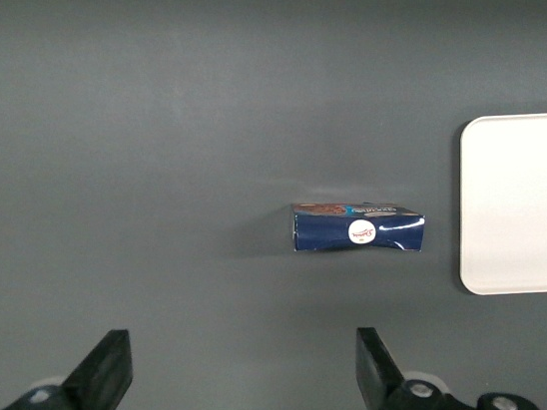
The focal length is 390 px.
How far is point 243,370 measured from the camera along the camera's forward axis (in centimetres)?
53.7

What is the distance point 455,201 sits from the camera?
0.521 meters

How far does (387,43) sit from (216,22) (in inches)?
8.31

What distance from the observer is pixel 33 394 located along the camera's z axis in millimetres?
104

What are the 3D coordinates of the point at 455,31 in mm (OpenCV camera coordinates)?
(227, -217, 483)

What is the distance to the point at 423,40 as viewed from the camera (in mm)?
481

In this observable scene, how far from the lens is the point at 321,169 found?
500 millimetres

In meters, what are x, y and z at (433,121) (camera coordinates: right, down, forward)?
(0.207, -0.109, 0.502)

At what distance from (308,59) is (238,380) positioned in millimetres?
438

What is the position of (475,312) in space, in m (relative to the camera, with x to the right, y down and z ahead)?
(0.287, 0.153, 0.551)

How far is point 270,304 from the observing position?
0.527 m

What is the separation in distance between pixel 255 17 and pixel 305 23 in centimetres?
6.2

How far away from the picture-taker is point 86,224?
494 mm

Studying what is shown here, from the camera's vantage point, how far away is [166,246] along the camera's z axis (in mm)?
504

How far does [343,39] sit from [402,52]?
76 mm

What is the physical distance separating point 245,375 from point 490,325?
0.356 meters

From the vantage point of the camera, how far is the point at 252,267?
1.698 ft

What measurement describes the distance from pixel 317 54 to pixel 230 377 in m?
0.445
